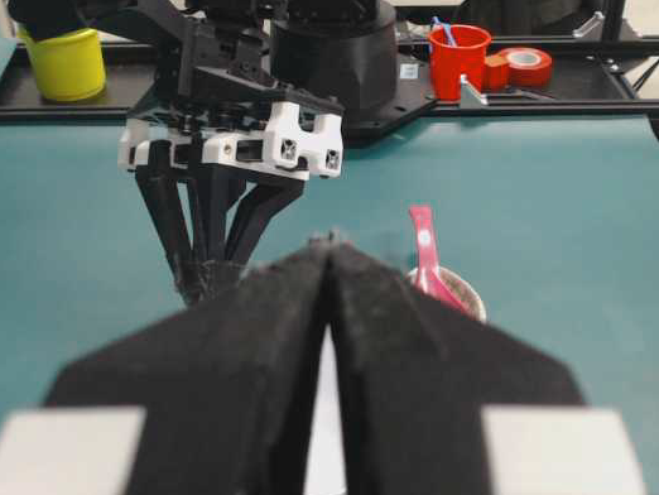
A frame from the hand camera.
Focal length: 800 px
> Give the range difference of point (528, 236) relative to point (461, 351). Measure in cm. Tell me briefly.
Point (528, 236) is 53.2 cm farther back.
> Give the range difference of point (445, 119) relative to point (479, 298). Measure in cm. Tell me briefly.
Point (445, 119) is 24.6 cm farther back.
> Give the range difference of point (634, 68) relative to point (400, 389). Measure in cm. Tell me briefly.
Point (634, 68) is 85.1 cm farther back.
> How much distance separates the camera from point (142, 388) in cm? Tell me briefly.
Close to 6.2 cm.
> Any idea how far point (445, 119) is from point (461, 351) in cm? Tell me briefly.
About 71.0 cm, straight-line.
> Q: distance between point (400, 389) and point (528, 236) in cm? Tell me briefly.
The distance is about 55.8 cm.
